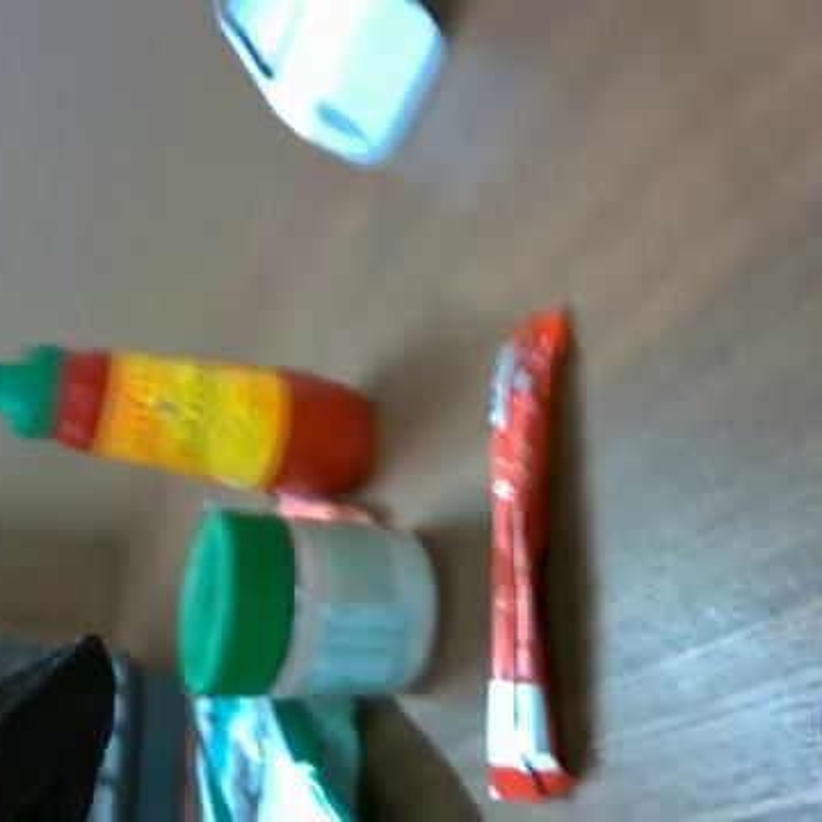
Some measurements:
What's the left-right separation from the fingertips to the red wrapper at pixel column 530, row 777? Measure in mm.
Close to 17 mm right.

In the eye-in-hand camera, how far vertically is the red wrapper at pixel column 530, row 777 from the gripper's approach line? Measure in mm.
A correction of 113 mm down.

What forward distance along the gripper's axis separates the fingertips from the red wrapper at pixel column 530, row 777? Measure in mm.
Approximately 77 mm.

